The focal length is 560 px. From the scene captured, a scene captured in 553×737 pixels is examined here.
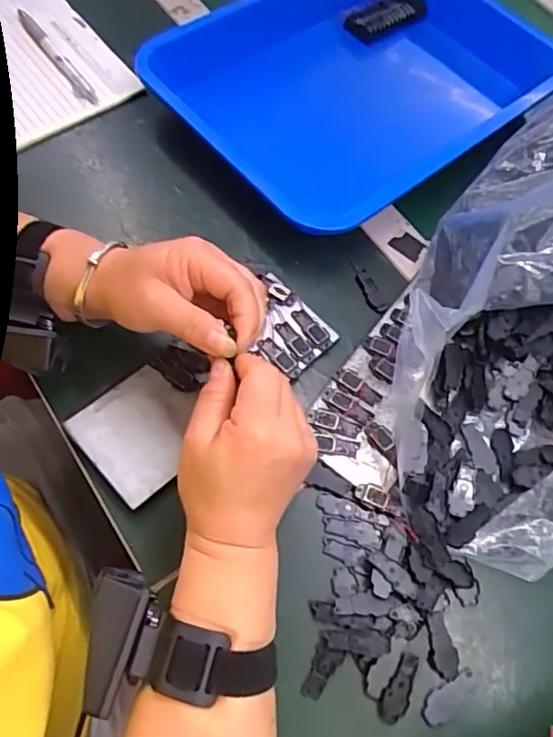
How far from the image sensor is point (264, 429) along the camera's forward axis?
0.999ft

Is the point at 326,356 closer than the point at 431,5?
Yes

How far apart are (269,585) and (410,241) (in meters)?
0.322

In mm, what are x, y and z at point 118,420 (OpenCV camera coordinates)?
(-113, 37, 400)

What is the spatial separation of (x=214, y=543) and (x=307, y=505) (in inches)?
3.80

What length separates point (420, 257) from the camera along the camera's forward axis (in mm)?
489

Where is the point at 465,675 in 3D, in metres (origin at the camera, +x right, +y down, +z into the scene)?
(0.117, 0.190, 0.349)

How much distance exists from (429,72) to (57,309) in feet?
1.671

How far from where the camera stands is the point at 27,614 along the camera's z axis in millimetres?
294

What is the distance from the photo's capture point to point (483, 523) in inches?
14.64

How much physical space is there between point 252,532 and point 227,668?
69 mm

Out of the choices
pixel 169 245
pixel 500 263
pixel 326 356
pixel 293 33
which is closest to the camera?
pixel 500 263

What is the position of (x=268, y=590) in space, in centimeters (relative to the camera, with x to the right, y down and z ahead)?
(-0.4, 12.4, 31.4)

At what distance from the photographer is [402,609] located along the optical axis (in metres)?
0.356

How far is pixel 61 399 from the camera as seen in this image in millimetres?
408

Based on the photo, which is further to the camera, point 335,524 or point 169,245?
point 335,524

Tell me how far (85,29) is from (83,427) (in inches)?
17.72

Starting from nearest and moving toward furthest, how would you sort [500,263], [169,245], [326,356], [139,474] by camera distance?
[500,263]
[169,245]
[139,474]
[326,356]

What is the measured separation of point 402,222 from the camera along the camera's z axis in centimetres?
50.4

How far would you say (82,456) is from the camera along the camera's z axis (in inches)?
15.31

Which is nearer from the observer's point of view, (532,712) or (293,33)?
(532,712)

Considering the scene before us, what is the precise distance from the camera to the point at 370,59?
624 mm

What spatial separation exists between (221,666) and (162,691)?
3.1 cm
